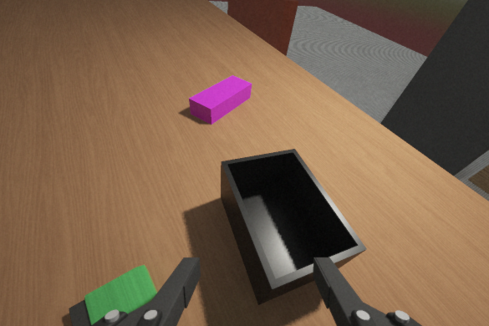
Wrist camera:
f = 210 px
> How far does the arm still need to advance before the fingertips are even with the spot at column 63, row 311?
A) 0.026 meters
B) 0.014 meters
B
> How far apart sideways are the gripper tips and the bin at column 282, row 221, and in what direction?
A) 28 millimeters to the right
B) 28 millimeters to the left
A
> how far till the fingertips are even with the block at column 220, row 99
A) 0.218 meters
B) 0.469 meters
A
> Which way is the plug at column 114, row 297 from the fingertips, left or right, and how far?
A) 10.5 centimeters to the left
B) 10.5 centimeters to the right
A
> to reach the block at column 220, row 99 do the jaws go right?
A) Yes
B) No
B
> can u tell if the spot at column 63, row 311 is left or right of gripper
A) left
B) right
A
